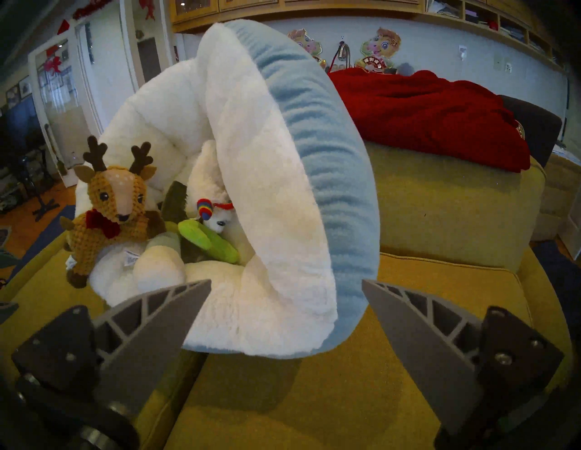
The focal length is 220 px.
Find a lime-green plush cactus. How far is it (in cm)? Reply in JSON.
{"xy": [209, 240], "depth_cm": 32.6}
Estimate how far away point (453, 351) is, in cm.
5.2
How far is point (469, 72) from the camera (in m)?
1.261
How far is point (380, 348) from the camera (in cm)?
28.4
